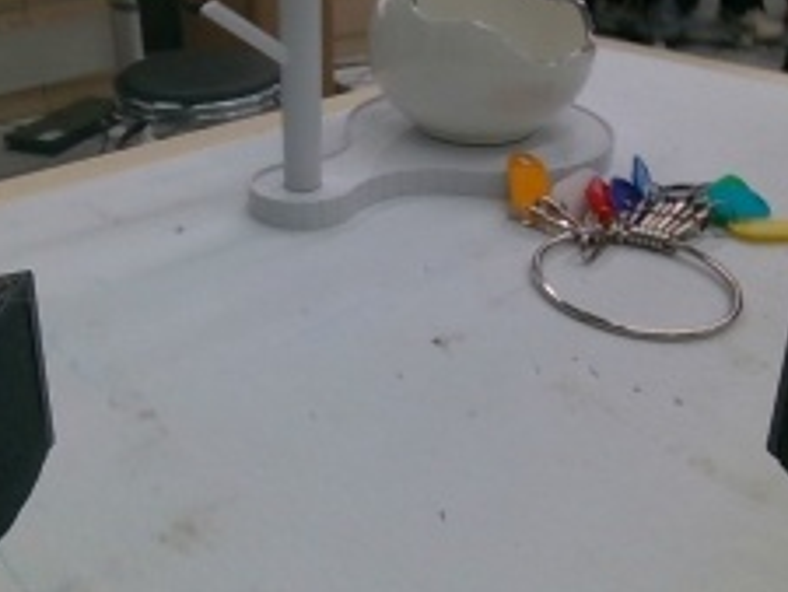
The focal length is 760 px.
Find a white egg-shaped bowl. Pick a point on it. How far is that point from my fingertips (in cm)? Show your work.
Where the fingertips would meet: at (402, 305), depth ≈ 11.2 cm
White egg-shaped bowl: at (478, 36), depth ≈ 39.7 cm
Ahead = object depth − fingertip depth = 39.7 − 11.2 = 28.5 cm
Right of the fingertips ≈ 6.7 cm
Down from the fingertips ≈ -12.4 cm
Distance = √(ahead² + right² + down²) = √(28.5² + 6.7² + (-12.4)²) = 31.8 cm
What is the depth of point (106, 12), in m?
2.014
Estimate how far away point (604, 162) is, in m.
0.444
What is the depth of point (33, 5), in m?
1.936
